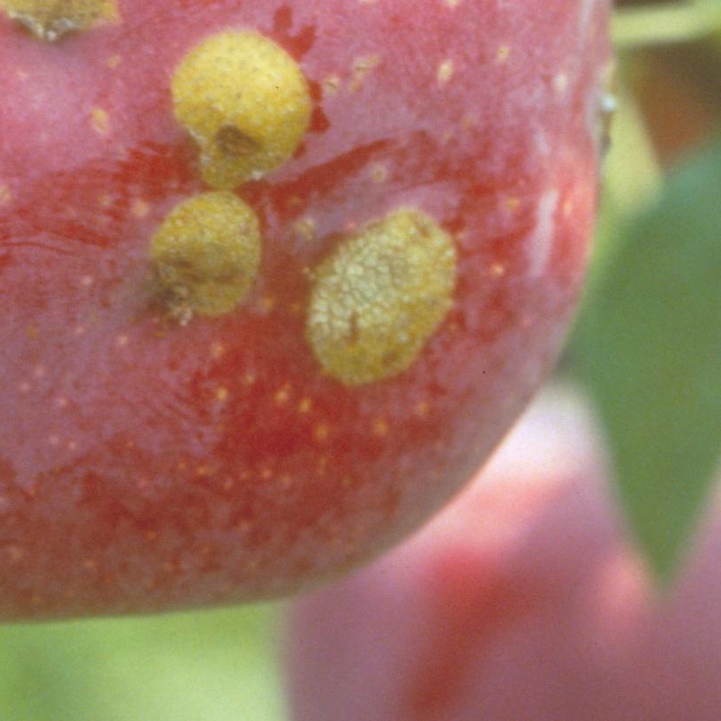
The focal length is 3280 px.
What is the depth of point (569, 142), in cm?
22.0
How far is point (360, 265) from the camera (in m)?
0.210
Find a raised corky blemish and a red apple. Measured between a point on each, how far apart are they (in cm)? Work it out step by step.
Raised corky blemish: at (380, 297), depth ≈ 21.1 cm
Red apple: at (35, 101), depth ≈ 20.1 cm
Gap in the image plane ≈ 2.6 cm
Depth gap = 21.1 - 20.1 = 1.0 cm
Total distance = √(gap in the image plane² + depth gap²) = √(2.6² + 1.0²) = 2.8 cm
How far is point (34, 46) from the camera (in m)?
0.201
